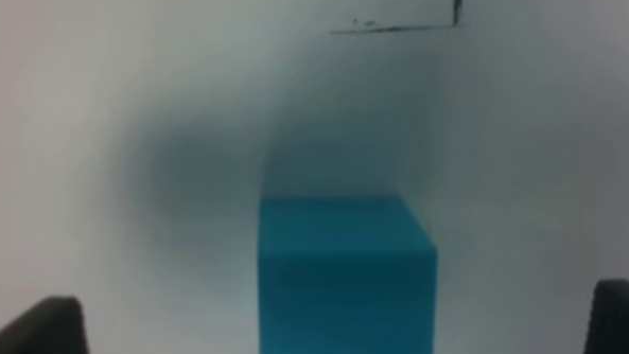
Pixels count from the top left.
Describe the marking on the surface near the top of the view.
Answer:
Thin black lines meet at a corner, with a few small dark specks beside them.
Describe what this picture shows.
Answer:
A blue block sits on a pale, smooth surface between two dark gripper fingers, with some thin black lines near the top.
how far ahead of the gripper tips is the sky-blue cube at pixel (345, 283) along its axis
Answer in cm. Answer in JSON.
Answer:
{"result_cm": 1.9}
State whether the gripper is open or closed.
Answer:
The gripper is open, with its dark fingers apart at the left and right edges.
